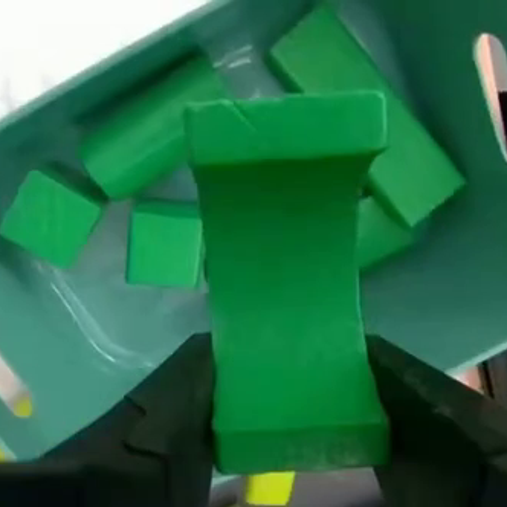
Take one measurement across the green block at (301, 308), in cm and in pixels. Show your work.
Physical span: about 6.2 cm
Opposite edges: (285, 98), (314, 470)
Apparent span = sqrt((314 - 285)^2 + (470 - 98)^2) = 373 px
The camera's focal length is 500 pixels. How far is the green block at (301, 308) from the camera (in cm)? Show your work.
Depth = focal length * physical span / apparent span = 500 * 6.2 / 373 = 8.3 cm
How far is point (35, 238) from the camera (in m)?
0.187
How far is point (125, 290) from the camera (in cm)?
24.1
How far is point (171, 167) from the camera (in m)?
0.185
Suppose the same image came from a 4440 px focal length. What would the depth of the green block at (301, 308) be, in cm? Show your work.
Depth = focal length * physical span / apparent span = 4440 * 6.2 / 373 = 73.8 cm
